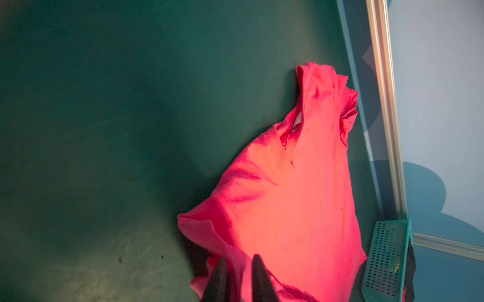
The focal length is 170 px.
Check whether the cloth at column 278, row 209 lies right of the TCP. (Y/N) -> Y
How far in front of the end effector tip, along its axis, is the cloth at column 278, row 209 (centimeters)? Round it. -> around 14cm
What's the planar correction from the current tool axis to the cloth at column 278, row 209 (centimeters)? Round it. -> right: 6cm; down: 9cm
